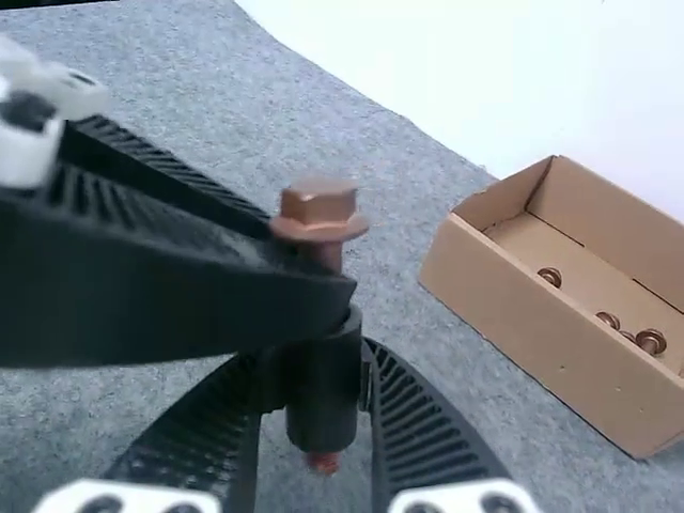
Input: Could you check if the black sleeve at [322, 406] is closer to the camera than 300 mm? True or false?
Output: true
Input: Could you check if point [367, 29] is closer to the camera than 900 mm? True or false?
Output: true
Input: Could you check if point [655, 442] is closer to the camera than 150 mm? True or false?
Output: false
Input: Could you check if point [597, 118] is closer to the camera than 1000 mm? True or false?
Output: true
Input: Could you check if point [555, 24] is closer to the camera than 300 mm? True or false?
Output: false
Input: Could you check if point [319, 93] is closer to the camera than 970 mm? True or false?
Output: true
